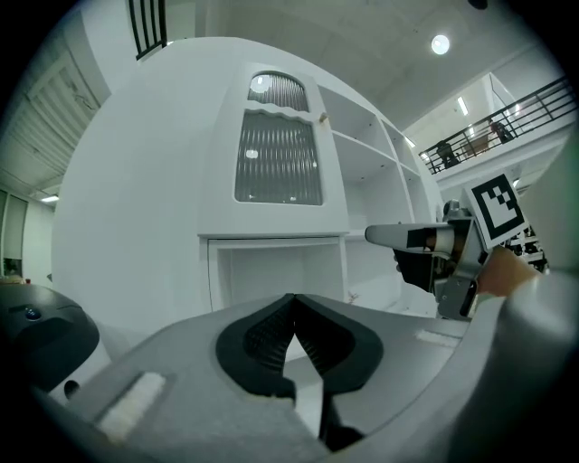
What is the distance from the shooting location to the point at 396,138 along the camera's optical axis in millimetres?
644

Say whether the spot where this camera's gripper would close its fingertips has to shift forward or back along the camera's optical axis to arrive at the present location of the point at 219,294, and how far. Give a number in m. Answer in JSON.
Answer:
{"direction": "forward", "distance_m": 0.096}

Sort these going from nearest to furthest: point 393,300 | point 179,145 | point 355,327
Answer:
point 355,327, point 179,145, point 393,300

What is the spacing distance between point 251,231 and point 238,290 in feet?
0.972

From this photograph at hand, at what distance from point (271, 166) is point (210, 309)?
0.953ft

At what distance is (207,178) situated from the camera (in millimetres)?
209

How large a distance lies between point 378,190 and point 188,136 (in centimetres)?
89.4

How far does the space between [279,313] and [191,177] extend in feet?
1.792

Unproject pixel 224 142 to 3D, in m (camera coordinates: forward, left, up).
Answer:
(0.229, 0.130, 0.172)

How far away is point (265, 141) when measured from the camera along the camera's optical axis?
0.267 meters

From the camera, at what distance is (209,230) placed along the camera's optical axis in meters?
0.199

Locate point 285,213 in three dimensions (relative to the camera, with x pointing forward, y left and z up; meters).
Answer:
(0.247, 0.009, 0.028)

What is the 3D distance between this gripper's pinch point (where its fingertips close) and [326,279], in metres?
0.267

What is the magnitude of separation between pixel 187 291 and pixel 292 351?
0.369 meters

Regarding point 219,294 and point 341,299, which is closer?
point 219,294

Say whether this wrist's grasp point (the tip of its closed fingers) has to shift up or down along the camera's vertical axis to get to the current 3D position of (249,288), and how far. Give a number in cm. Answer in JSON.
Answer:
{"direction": "down", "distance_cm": 14.4}

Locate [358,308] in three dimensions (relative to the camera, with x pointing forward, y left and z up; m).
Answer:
(0.073, -0.043, -0.050)

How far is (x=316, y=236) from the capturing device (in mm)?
276

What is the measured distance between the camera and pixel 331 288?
0.324 metres

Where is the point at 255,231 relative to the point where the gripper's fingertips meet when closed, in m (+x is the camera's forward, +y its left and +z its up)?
(0.114, 0.066, 0.049)

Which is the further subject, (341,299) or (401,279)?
(401,279)

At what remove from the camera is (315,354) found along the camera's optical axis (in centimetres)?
7.8

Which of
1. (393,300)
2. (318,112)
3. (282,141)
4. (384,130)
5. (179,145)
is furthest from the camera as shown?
(393,300)

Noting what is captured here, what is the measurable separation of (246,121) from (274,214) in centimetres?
23.4

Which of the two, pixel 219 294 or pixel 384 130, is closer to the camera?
pixel 219 294

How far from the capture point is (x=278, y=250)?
1.561 feet

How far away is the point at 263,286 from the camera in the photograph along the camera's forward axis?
442mm
